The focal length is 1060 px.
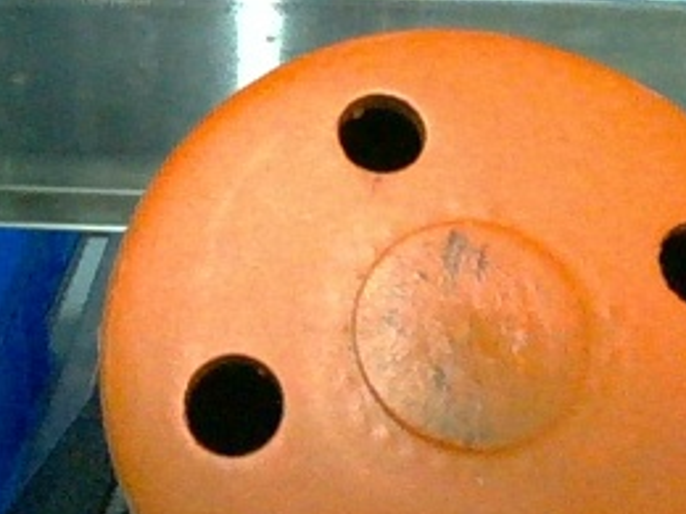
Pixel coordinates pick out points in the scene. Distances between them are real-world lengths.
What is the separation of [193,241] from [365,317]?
0.46 inches

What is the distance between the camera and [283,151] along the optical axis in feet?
0.222

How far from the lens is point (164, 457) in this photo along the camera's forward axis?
67mm

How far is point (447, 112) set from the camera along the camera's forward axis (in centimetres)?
6.8

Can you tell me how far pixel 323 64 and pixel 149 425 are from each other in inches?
1.02

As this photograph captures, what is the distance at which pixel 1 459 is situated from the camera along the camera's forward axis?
0.889 m

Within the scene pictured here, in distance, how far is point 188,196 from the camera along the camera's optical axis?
0.221 feet

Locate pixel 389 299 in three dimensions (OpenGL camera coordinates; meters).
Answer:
(0.003, -0.002, -0.066)

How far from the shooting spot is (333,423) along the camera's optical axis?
66 mm

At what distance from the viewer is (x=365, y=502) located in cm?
6.6

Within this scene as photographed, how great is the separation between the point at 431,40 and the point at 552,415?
2.6 cm

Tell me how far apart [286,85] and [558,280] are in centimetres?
2.2

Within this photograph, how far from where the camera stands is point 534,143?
68 millimetres

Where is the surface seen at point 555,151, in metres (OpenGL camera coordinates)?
(0.013, 0.007, -0.068)

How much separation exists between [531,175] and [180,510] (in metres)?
0.030

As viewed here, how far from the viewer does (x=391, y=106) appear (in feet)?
0.226

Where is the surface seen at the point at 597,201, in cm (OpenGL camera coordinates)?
(1.6, 0.4, -6.8)
